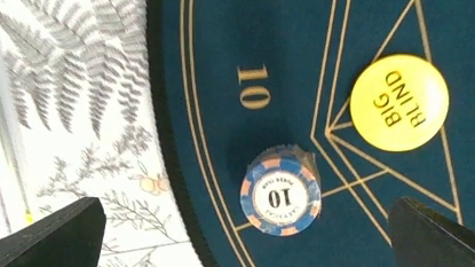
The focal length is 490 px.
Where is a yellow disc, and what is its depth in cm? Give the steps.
Position in the image: (401, 95)
Opposite edges: (350, 102), (448, 102)
Span in the image = 448 - 350 = 98 px
Actual span ≈ 5.0 cm
Depth = focal length * actual span / span in the image = 490 * 5.0 / 98 = 25.0 cm
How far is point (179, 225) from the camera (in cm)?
29.5
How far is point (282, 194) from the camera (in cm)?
24.6
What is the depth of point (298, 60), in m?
0.263
